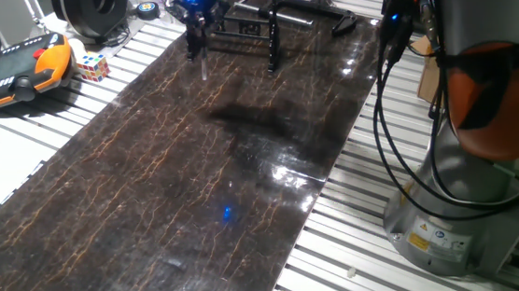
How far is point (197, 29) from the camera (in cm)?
91.1
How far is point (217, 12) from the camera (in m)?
0.887
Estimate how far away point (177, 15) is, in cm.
86.8
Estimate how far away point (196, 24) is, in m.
0.901
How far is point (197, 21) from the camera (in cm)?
90.1
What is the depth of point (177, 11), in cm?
86.5
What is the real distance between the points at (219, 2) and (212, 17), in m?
0.049
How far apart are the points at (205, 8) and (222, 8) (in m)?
0.034
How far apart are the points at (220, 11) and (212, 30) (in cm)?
6.9
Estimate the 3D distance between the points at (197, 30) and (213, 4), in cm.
9.0
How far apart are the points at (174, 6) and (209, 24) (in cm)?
8.2
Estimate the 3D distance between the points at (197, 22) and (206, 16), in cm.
4.4
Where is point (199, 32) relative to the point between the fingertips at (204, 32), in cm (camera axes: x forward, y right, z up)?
-1.6, -1.0, -0.5
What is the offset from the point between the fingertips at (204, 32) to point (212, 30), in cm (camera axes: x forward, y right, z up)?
-1.6, 1.8, -0.1
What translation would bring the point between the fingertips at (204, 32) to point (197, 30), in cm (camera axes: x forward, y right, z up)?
-2.3, -1.3, -0.3
